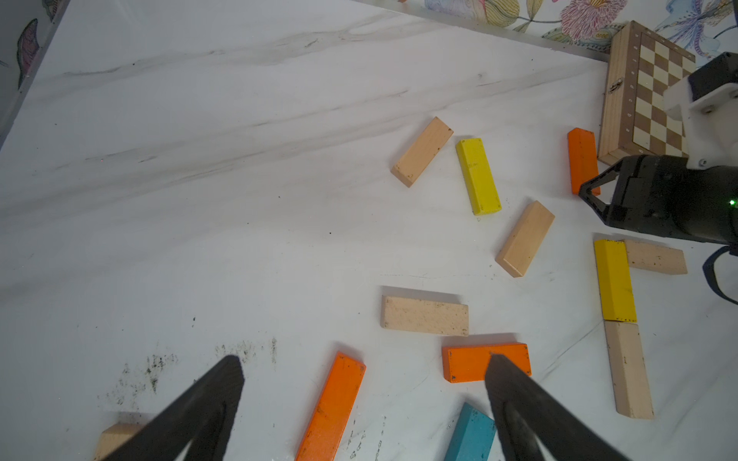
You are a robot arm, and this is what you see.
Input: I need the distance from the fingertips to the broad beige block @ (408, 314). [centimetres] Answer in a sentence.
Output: I'd put it at 16.7 centimetres.
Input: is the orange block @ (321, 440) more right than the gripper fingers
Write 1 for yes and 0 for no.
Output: 0
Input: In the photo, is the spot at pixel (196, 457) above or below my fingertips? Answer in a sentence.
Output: In the photo, the spot at pixel (196, 457) is below the fingertips.
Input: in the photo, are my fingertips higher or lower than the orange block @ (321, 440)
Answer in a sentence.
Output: In the photo, the fingertips appear higher than the orange block @ (321, 440).
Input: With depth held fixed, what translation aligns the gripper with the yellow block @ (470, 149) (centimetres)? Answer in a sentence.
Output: Move the gripper 12.7 centimetres right and 2.2 centimetres up.
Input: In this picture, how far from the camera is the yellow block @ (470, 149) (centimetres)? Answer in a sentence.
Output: The yellow block @ (470, 149) sits about 31.4 centimetres away.
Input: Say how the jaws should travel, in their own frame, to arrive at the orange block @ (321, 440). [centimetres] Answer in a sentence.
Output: The TCP reaches the orange block @ (321, 440) after a tool-frame translation of 3.7 centimetres left, 16.0 centimetres down and 5.4 centimetres forward.
